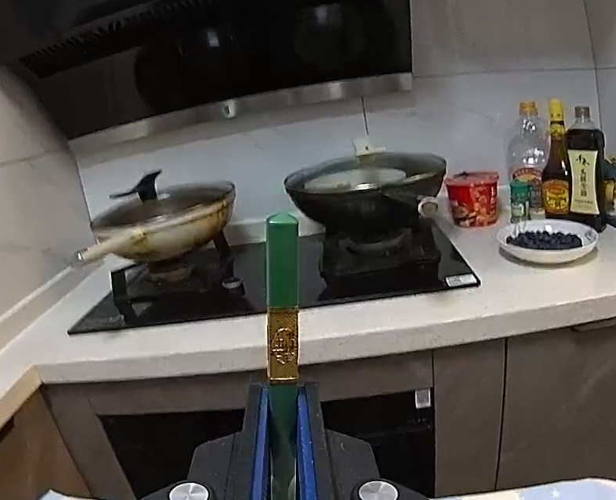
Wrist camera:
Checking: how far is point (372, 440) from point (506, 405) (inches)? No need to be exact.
roughly 9 inches
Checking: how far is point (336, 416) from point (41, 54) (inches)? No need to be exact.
roughly 37 inches
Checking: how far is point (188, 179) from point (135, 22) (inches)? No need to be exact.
roughly 18 inches
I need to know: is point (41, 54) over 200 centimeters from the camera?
no
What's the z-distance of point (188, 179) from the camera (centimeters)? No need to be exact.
Maybe 123 centimeters.
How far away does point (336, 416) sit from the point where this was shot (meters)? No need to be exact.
Somewhere near 0.75 meters.
